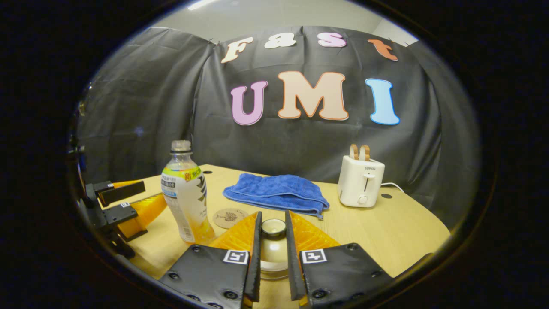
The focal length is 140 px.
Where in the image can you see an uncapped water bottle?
[186,193]

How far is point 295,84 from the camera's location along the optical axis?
67.1 centimetres

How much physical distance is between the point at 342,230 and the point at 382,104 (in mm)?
686

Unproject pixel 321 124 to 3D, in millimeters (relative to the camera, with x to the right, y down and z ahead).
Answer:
(236, -192, 660)

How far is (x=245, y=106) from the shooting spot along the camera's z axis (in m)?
0.80

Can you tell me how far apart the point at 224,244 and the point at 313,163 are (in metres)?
0.67

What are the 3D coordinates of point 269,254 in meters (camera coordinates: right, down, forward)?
(-0.005, 0.091, 0.088)

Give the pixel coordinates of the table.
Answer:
[408,231]

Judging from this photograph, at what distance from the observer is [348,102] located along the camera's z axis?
592 mm

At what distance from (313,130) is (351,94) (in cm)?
31.5

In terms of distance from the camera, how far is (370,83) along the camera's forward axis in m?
0.51

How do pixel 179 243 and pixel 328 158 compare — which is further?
pixel 328 158

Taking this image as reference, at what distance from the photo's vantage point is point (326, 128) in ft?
2.15

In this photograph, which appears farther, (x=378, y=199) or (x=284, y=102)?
(x=284, y=102)

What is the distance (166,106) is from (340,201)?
1.25 m

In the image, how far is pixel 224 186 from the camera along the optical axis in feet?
1.70

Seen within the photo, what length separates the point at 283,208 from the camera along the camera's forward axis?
37.1 centimetres

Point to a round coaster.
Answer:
(229, 217)

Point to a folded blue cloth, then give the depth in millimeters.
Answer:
(274, 193), 422 millimeters

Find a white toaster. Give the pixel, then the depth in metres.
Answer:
(360, 183), 0.355 metres

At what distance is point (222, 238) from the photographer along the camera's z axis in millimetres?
85

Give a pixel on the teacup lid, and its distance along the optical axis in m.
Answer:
(273,253), 0.089 m
